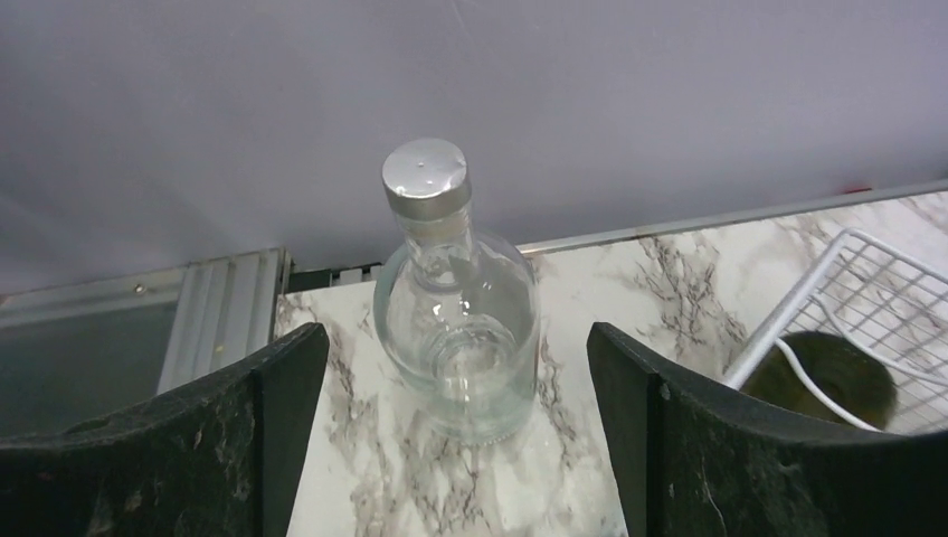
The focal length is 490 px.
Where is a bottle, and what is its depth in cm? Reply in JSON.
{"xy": [455, 307], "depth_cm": 24.2}
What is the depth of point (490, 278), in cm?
24.3
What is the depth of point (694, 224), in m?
0.46
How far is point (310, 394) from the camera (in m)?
0.14
